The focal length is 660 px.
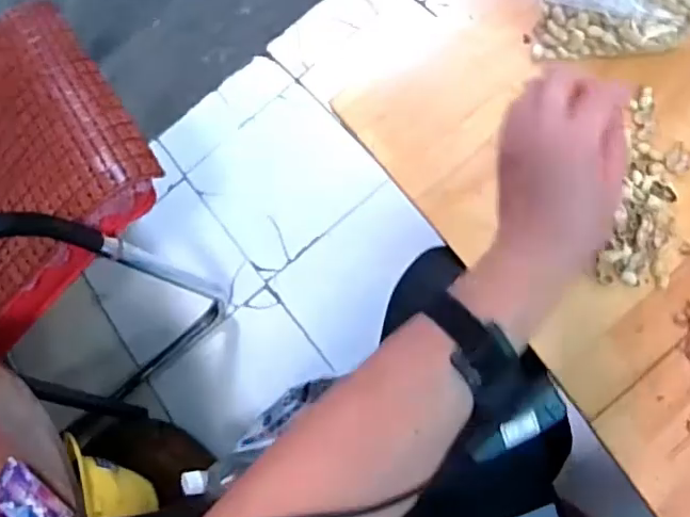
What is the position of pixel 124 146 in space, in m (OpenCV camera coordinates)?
(-0.296, -0.152, 0.841)

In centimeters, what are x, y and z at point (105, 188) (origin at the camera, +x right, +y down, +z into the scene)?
(-31.4, -9.2, 81.9)

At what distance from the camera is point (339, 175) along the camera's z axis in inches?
49.22

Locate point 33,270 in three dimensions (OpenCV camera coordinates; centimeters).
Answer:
(-42.1, 1.7, 81.9)

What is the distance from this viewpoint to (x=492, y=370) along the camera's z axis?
387 millimetres

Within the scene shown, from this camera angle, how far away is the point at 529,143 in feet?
1.322

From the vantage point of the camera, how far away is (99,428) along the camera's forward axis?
122.3cm

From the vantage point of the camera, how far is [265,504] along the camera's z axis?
1.138 feet

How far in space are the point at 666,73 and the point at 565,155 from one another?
27.8 cm

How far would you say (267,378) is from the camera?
122.0cm

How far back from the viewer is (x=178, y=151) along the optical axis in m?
1.380

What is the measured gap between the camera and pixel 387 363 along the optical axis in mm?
401

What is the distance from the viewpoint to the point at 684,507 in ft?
1.551
